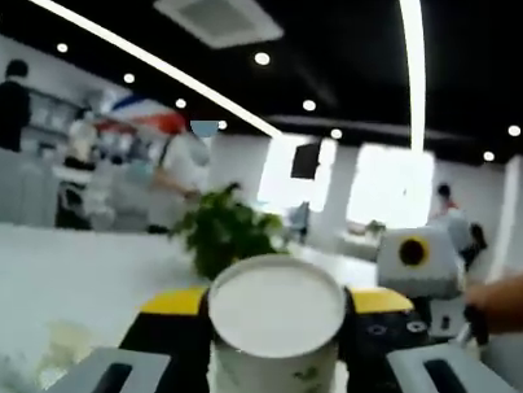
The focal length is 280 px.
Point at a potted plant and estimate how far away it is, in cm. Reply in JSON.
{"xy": [222, 231], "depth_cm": 74.0}
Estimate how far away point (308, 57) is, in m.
3.174
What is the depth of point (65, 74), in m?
3.581
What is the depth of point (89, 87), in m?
4.008
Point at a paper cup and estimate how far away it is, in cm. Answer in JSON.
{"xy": [276, 309], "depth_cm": 9.0}
